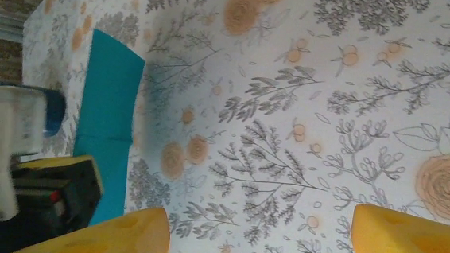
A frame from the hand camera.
gripper lateral delta to the paper at (111, 109) (centimeters; count left as positive) = 15
end effector to the paper at (111, 109) axial (centimeters) = 21
